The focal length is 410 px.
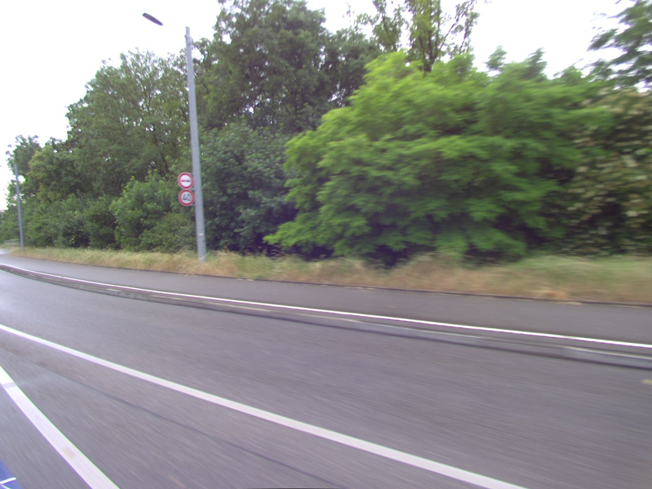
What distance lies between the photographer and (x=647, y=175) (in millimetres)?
10502

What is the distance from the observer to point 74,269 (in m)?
19.2

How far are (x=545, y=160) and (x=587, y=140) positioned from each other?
112 cm

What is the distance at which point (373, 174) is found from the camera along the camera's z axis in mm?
10658

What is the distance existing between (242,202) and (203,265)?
12.2ft

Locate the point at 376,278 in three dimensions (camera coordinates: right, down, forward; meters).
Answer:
(1.30, 0.86, 10.68)

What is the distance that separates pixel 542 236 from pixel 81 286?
583 inches

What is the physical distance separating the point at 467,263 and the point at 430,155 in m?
2.76

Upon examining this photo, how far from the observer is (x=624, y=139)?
1195cm

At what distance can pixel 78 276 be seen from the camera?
16.0 m

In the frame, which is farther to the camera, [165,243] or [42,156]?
[42,156]

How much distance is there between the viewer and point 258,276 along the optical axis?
40.8 ft

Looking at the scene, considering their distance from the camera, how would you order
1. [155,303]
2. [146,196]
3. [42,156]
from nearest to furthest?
[155,303] < [146,196] < [42,156]

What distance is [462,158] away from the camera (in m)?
10.1

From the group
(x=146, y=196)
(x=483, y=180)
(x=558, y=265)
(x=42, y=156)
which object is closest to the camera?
(x=558, y=265)

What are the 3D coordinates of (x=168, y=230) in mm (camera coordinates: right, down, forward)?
(-8711, -751, 21881)

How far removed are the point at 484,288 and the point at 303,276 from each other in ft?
15.8

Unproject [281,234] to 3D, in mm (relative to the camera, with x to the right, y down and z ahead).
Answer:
(-1846, -382, 16791)

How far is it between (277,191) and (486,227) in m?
8.89

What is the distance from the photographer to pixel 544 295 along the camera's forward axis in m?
8.23

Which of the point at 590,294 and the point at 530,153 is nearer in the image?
the point at 590,294

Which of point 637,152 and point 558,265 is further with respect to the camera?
point 637,152

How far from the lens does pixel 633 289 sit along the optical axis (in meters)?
7.65
